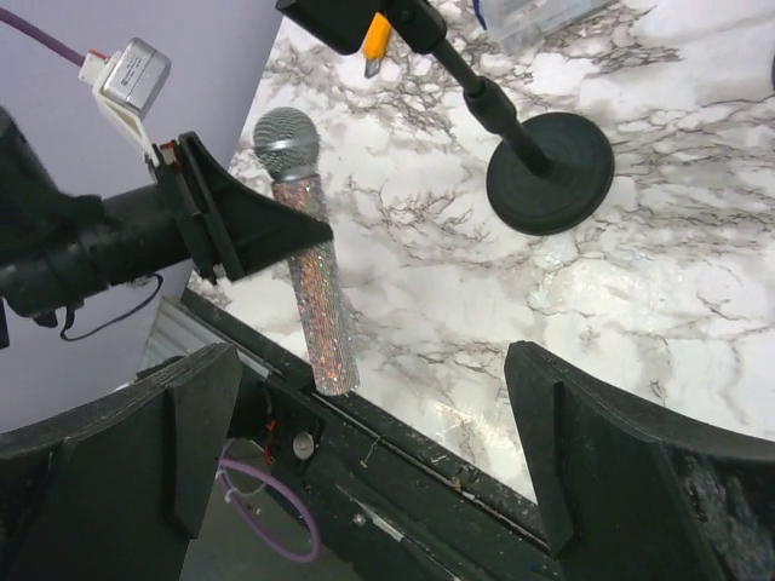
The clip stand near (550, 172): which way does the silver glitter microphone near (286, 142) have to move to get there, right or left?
Right
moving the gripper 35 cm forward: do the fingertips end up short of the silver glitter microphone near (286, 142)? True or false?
False
